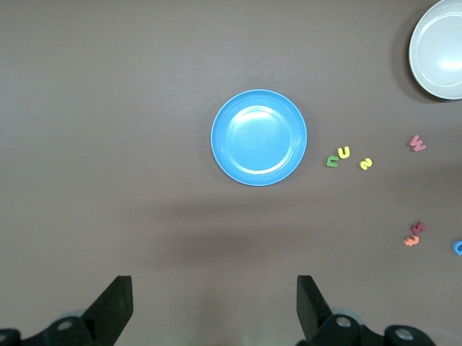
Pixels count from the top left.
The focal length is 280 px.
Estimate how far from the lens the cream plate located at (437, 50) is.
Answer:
0.567 m
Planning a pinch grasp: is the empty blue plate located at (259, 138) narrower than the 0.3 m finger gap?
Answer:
yes
